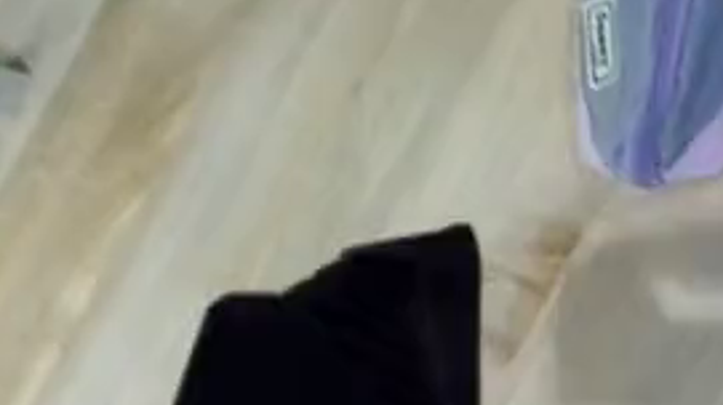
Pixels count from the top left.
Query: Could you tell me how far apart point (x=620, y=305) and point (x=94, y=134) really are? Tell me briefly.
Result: approx 32.0 centimeters
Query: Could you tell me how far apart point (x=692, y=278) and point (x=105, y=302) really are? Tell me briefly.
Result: approx 32.5 centimeters
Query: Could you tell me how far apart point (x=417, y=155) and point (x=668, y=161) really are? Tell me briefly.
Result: approx 13.8 centimeters
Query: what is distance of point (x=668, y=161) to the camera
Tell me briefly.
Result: Around 41.6 centimeters.
